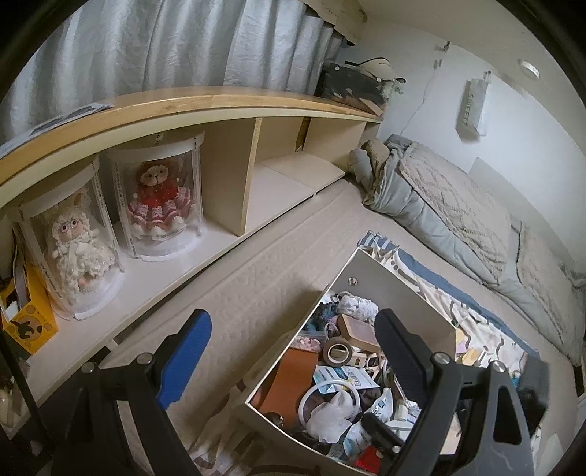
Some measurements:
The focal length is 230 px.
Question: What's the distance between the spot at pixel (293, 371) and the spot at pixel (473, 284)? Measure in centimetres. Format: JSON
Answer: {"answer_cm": 86.0}

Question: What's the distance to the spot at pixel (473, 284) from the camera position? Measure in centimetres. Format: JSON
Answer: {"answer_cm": 68.7}

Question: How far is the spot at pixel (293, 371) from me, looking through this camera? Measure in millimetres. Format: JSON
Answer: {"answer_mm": 253}

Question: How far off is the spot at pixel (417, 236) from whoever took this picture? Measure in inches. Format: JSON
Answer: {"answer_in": 30.5}

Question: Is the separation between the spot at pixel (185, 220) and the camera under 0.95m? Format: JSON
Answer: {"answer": true}

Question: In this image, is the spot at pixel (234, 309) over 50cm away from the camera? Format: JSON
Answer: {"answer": false}

